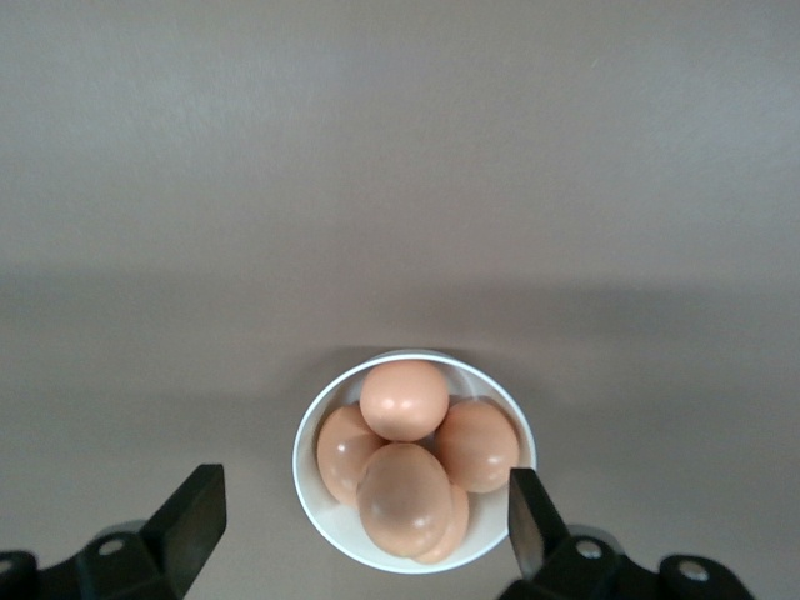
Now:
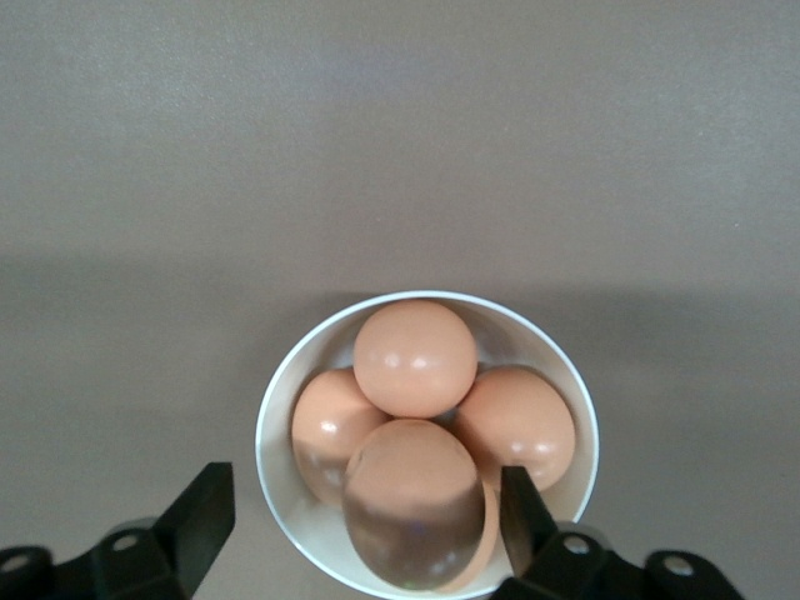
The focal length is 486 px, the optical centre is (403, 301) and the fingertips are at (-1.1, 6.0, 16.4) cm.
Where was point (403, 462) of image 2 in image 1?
[396, 474]
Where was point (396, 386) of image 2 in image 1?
[391, 421]
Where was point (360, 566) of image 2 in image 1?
[371, 546]
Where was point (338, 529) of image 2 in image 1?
[353, 522]
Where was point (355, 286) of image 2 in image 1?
[360, 342]
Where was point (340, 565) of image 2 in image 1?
[356, 548]
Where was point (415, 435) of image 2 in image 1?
[404, 455]
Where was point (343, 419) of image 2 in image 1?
[353, 443]
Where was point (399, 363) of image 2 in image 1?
[392, 405]
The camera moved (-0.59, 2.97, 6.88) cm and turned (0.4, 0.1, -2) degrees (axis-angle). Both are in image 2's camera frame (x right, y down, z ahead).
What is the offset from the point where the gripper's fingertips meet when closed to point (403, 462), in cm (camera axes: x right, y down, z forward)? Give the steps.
Match in image 1: (396, 474)
Lens distortion: small
With the camera's turn undone = (396, 474) rotated by (-0.4, -0.1, 2) degrees = (389, 477)
Parallax in y = 477 - 462 = 15 px
Pixels from centre = 477 - 301 = 176 px
Depth = (focal length × move down - pixels from centre × move ahead) / parallax = (486 × 2.97 - 176 × 6.88) / 15 = (1443.42 - 1210.88) / 15 = 232.54 / 15 = 15.5 cm
Right of the camera = (x - centre x) × depth / focal length = (403 - 403) × 15.5 / 486 = 0.0 cm
Down from the camera = (y - centre y) × depth / focal length = (462 - 301) × 15.5 / 486 = 5.1 cm
From the fingertips = (right, down, depth) - fingertips = (0.0, 5.1, 15.5) - (-1.1, 6.0, 16.4) = (1.1, -0.9, -0.9) cm
If I closed now, would that point be between the fingertips? yes
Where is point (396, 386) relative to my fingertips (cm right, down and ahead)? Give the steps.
Match in image 1: (391, 421)
Lens distortion: small
With the camera's turn undone = (391, 421) rotated by (-0.4, -0.1, 2) degrees = (386, 424)
Parallax in y = 424 - 386 = 38 px
Pixels from centre = 424 - 301 = 123 px
Depth = (focal length × move down - pixels from centre × move ahead) / parallax = (486 × 2.97 - 123 × 6.88) / 38 = (1443.42 - 846.24) / 38 = 597.18 / 38 = 15.7 cm
Right of the camera = (x - centre x) × depth / focal length = (396 - 403) × 15.7 / 486 = -0.2 cm
Down from the camera = (y - centre y) × depth / focal length = (386 - 301) × 15.7 / 486 = 2.7 cm
From the fingertips = (right, down, depth) - fingertips = (-0.2, 2.7, 15.7) - (-1.1, 6.0, 16.4) = (0.9, -3.3, -0.7) cm
If I closed now, would that point be between the fingertips? no
